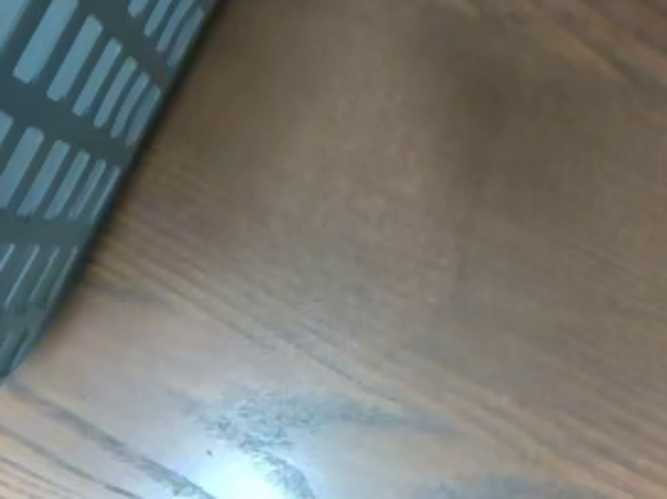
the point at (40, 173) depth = 271 millimeters.
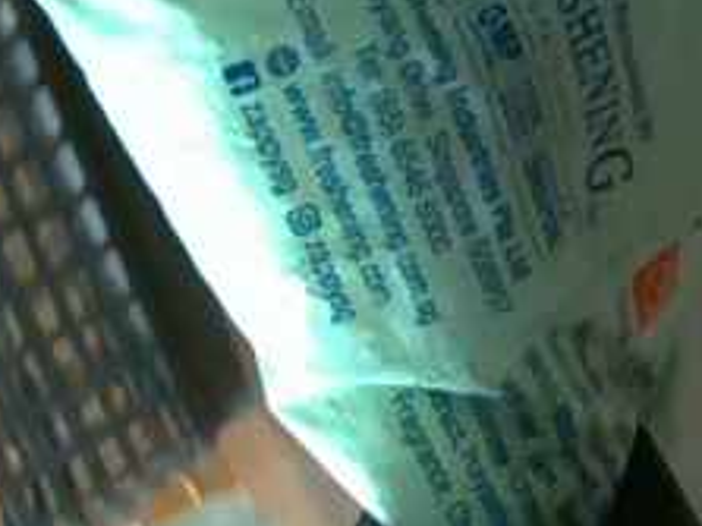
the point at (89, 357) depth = 673 millimeters.
